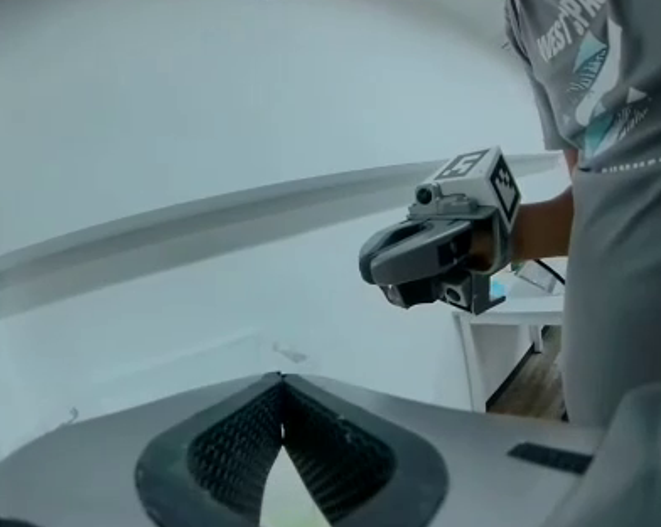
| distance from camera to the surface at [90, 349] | 54.7 centimeters |
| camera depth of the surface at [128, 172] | 51.6 centimeters |
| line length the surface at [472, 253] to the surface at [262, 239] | 72.8 centimeters |
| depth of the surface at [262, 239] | 85.6 centimeters |
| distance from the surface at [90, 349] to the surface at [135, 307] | 20.3 centimeters |
